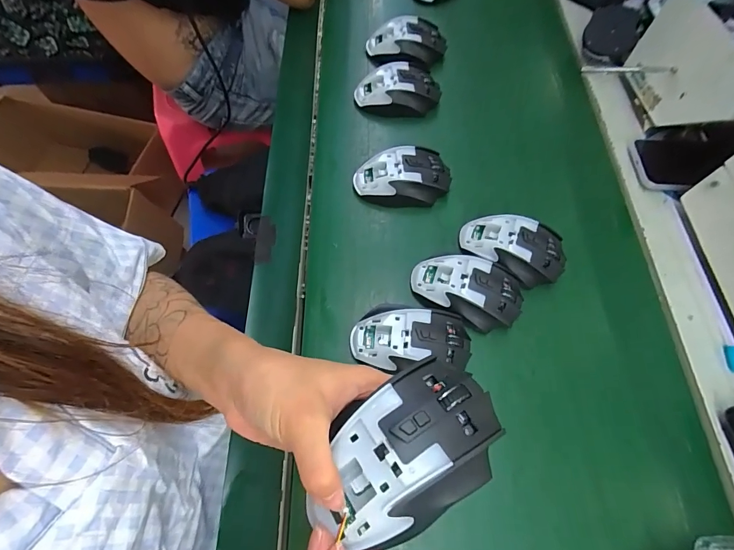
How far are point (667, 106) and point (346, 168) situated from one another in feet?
1.384

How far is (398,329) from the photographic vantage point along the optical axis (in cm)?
37.9

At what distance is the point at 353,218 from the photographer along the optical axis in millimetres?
466

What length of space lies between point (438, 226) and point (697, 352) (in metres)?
0.304

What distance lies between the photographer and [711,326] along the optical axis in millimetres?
417

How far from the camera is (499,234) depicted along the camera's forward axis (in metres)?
0.424

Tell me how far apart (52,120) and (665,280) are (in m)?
1.857

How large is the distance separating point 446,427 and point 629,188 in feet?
1.497

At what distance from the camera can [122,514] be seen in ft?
0.745

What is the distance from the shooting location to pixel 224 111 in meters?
0.809

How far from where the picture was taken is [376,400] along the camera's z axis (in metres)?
0.215

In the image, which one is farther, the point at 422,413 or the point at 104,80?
the point at 104,80

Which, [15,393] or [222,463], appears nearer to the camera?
[15,393]

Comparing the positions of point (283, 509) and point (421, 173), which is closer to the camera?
point (283, 509)

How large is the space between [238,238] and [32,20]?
1.252 meters

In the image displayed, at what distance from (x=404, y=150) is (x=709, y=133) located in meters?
0.431

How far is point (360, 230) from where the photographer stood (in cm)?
45.9

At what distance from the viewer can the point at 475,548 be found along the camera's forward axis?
1.113 feet

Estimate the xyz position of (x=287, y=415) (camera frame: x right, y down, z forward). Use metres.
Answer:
(-0.041, 0.073, 0.205)

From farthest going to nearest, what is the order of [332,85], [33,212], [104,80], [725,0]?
1. [104,80]
2. [332,85]
3. [725,0]
4. [33,212]

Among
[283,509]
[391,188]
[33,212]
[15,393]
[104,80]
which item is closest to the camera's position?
[15,393]

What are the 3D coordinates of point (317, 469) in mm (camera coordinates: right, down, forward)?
(-24, 94, 191)

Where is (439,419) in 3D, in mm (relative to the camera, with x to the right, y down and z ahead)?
(39, 76, 207)
